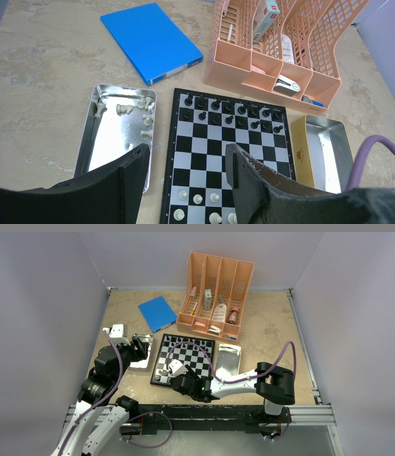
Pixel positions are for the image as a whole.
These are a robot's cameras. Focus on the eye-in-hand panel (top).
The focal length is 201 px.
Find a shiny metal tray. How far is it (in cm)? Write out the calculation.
Location: (111, 140)
Opposite edges: (84, 128), (152, 142)
Apparent size = √((152 − 84)² + (142 − 128)²) = 69 px
Real size ≈ 12.2 cm
Depth = focal length × real size ÷ apparent size = 201 × 12.2 ÷ 69 = 35.5 cm
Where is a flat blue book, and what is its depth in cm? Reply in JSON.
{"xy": [151, 40], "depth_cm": 48.6}
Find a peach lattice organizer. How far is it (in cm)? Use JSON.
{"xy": [279, 51], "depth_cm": 49.0}
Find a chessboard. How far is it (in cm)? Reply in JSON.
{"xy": [219, 156], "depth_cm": 40.4}
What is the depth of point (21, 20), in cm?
43.4
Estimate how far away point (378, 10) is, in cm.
75.6
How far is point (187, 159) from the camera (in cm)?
38.6
